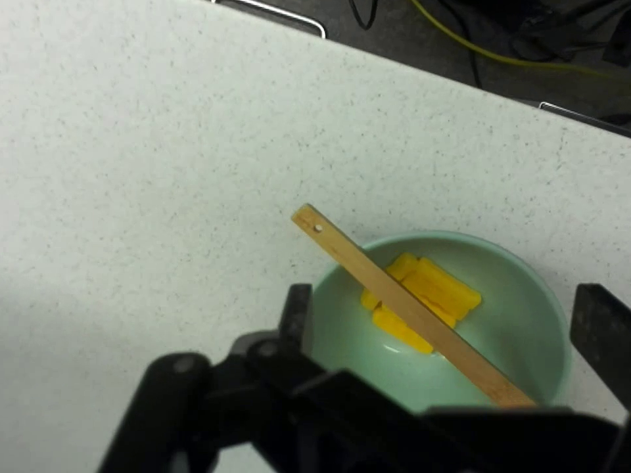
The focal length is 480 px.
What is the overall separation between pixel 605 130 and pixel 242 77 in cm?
24.6

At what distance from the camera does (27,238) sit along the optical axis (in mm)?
405

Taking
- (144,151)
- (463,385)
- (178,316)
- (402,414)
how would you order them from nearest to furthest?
(402,414) → (463,385) → (144,151) → (178,316)

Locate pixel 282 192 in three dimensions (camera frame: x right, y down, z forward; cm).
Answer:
(-2.4, -3.3, 36.0)

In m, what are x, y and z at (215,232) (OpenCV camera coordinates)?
(-0.077, -0.003, 0.380)

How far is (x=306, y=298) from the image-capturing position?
0.144m

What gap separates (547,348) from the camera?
0.911 feet

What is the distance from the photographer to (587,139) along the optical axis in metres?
0.303

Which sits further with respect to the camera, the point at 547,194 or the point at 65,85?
the point at 65,85

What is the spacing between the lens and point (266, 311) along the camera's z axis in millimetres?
394

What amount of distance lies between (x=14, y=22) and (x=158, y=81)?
10.7 cm

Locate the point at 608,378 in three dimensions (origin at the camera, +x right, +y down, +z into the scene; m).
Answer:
(0.083, 0.040, 0.132)

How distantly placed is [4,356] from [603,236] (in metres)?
0.503

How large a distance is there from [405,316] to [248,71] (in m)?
0.201

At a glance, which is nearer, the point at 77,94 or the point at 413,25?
the point at 77,94

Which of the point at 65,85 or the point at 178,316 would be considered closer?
the point at 65,85

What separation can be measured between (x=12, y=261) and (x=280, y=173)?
240mm

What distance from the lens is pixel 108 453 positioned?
0.087m

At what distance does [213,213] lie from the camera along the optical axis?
374mm

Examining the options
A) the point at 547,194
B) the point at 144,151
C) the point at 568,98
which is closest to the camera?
the point at 547,194

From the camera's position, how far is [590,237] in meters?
0.322

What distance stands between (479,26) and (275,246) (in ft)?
2.658

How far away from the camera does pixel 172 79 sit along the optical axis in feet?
1.138
